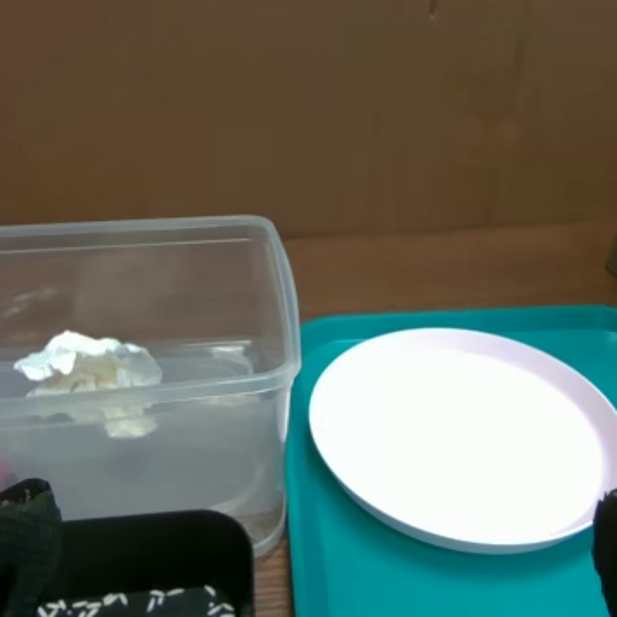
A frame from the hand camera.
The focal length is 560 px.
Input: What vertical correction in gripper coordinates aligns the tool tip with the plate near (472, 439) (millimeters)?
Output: Down: 147 mm.
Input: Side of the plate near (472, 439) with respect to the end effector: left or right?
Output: Right.
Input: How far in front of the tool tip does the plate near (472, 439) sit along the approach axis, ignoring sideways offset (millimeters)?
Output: 201 mm.
